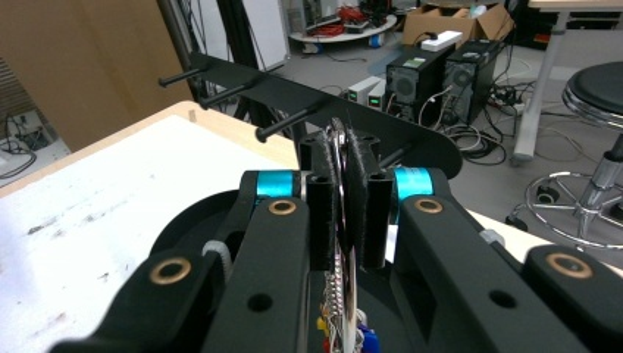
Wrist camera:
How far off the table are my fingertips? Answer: Roughly 7.6 inches
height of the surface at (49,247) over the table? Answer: Roughly 0.0 inches
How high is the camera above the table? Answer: Roughly 10.6 inches
